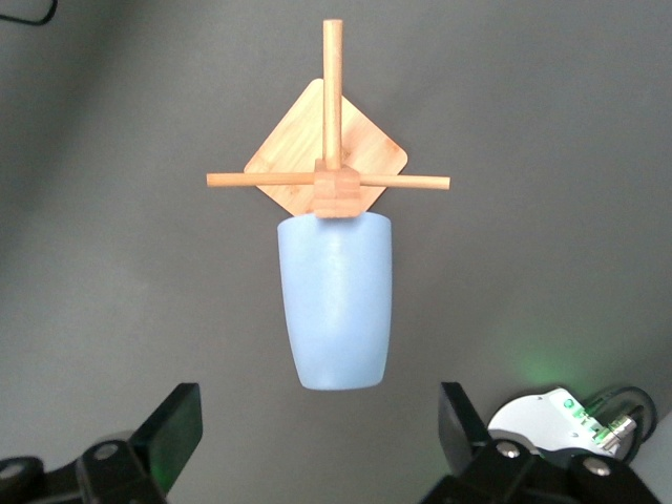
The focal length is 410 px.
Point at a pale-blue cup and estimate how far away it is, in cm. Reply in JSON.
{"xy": [334, 259], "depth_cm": 24.4}
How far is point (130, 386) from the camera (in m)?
0.611
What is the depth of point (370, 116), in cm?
53.5
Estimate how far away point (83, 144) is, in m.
0.523
